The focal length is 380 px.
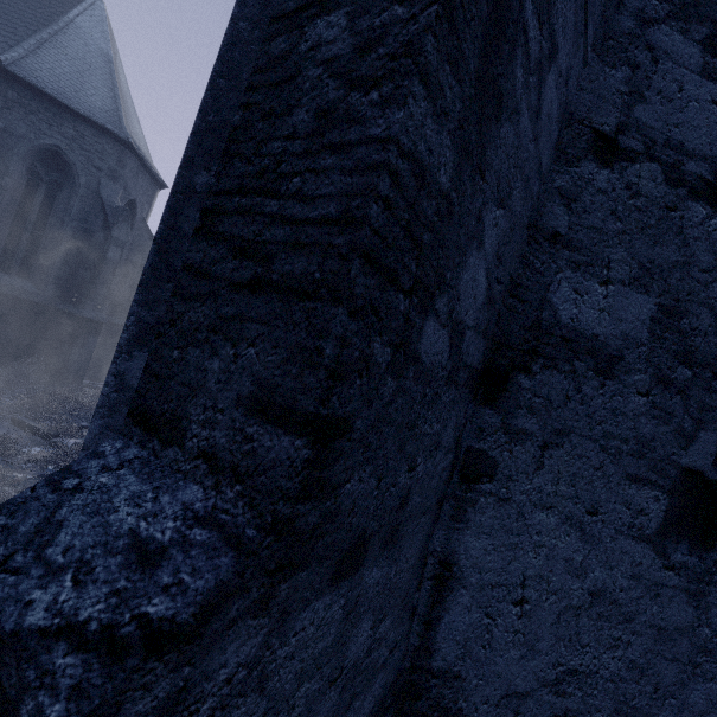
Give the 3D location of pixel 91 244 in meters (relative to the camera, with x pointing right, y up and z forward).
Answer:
(-7.45, 3.17, 10.79)

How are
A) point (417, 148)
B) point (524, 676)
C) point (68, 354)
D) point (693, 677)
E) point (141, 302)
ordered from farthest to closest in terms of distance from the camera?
point (68, 354), point (141, 302), point (693, 677), point (524, 676), point (417, 148)

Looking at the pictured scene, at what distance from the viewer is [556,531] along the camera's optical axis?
2.00 meters

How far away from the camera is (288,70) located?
1.08 meters

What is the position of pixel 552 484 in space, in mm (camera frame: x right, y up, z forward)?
(1044, -676, 2007)

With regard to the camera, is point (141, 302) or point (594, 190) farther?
point (141, 302)

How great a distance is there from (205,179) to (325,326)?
4156 mm

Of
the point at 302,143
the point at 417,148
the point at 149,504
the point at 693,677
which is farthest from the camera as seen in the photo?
the point at 693,677

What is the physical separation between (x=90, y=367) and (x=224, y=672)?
50.8ft

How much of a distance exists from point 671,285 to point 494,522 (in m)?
1.68

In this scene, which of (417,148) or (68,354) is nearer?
(417,148)

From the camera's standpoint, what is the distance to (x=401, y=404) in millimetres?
1135

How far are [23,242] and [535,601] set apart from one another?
45.4 feet

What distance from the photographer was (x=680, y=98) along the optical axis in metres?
2.19

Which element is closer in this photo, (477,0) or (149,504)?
(149,504)

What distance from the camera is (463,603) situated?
6.31 feet

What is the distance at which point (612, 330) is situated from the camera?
2.08 m

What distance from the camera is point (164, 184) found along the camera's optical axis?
13934mm

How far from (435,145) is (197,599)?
3.61 feet

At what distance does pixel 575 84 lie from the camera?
6.73 ft

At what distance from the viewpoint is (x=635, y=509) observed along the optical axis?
6.78ft

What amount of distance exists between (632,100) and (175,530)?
2.98 m

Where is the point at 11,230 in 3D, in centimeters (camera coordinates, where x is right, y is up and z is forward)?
(-917, 337, 1024)
